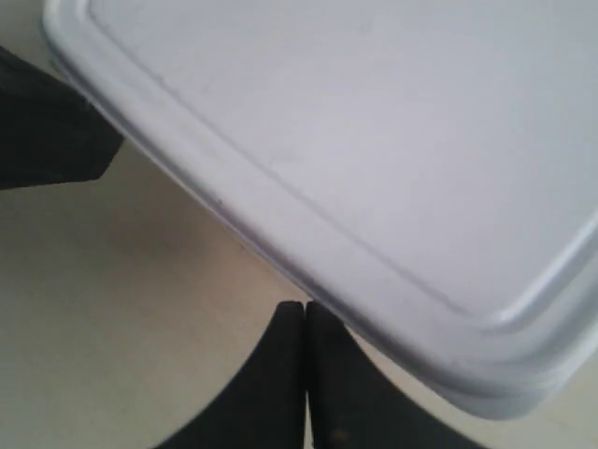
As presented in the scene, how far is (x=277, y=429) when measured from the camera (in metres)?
0.064

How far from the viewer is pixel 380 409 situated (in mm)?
70

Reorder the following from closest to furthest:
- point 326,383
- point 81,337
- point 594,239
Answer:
point 326,383 < point 594,239 < point 81,337

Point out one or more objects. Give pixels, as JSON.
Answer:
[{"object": "white container", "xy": [374, 140]}]

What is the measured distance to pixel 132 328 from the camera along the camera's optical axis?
17.2cm

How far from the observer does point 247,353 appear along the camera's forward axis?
0.544 ft

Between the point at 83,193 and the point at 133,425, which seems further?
the point at 83,193

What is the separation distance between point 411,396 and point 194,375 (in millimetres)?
75

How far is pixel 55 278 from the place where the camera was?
182 millimetres

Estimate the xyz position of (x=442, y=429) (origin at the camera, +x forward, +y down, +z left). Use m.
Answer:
(0.064, 0.031, -0.020)

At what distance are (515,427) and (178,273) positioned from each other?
0.128 meters

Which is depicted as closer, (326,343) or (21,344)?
(326,343)

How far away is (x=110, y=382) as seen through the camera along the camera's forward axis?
0.542ft

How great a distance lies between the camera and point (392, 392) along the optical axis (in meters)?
0.075

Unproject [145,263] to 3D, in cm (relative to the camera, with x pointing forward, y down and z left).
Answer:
(18.2, 2.2, 6.0)

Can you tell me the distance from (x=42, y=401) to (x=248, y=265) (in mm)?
86

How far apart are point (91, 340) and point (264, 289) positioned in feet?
0.218

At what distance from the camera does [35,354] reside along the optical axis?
6.73 inches
